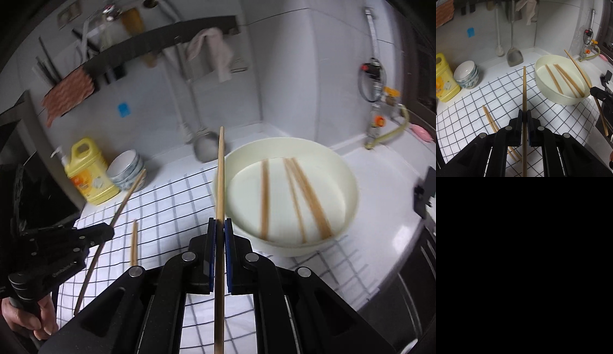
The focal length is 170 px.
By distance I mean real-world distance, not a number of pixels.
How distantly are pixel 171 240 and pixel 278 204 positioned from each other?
0.755 feet

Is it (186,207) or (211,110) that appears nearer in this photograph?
(186,207)

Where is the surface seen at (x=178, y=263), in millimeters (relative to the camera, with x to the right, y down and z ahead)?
(-19, 37, 71)

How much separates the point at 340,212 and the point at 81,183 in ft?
2.27

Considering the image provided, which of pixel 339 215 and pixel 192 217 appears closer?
pixel 339 215

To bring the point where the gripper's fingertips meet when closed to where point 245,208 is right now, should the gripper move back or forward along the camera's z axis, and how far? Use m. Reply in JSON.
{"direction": "forward", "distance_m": 0.197}

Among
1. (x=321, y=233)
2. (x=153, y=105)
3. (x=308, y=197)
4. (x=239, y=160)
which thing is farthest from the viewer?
(x=153, y=105)

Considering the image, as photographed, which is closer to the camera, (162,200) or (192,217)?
(192,217)

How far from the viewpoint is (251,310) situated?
20.2 cm

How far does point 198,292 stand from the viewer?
0.217ft

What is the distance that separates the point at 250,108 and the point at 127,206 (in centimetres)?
50.7

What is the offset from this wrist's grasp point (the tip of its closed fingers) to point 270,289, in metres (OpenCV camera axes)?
(0.019, 0.005, -0.074)

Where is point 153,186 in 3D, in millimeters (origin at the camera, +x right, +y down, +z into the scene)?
(-185, 3, 448)

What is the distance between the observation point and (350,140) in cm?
39.6

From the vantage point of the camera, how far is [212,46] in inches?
12.57

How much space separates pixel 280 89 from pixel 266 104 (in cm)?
11.1

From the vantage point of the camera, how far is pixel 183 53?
0.32 metres

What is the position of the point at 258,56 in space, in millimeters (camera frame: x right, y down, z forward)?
(124, -405, 398)

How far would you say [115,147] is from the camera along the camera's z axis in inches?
18.40

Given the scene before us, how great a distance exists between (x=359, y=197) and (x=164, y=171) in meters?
0.53

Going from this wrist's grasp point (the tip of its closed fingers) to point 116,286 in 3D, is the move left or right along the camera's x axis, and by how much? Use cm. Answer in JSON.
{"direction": "left", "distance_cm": 4.4}

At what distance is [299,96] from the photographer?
1.100 feet

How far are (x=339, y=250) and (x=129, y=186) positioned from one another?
1.763 ft

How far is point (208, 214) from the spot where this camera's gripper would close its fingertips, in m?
0.23

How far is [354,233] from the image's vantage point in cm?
24.2

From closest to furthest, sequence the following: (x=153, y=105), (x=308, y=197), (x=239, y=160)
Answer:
(x=308, y=197), (x=239, y=160), (x=153, y=105)

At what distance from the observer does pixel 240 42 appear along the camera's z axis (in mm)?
373
